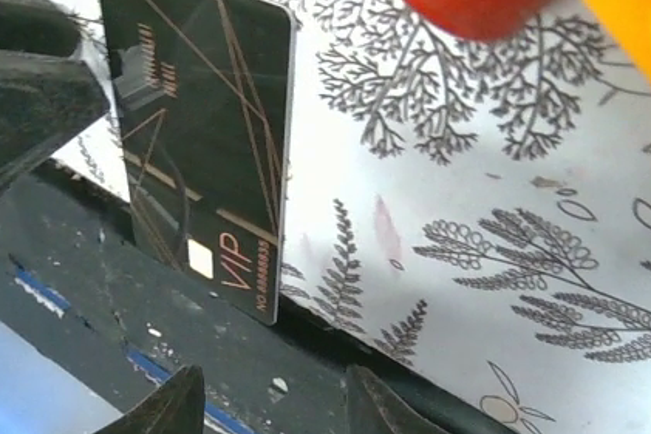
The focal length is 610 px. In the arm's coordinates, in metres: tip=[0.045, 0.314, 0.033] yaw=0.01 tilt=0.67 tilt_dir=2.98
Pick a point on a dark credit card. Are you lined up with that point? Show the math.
Dark credit card: at (201, 50)
Spot straight below the gripper: (329, 327)
Offset right in the image ≈ -0.033 m
Offset up in the image ≈ 0.067 m
Image right, in the arm's axes = (cos(yaw), sin(yaw)) = (cos(0.01), sin(0.01)) = (1.000, 0.010)
Image up, in the arm's axes = (-sin(yaw), cos(yaw)) = (-0.010, 1.000)
Move = offset right · image right + offset up · image up = -0.033 · (1.000, 0.010) + 0.067 · (-0.010, 1.000) = (-0.034, 0.067) m
Goal = tip + move = (0.045, 0.314) + (-0.034, 0.067) = (0.011, 0.381) m
Distance to move = √((-0.034)² + 0.067²) = 0.075 m
Lined up (within 0.02 m)? 0.075 ≥ 0.02, so no
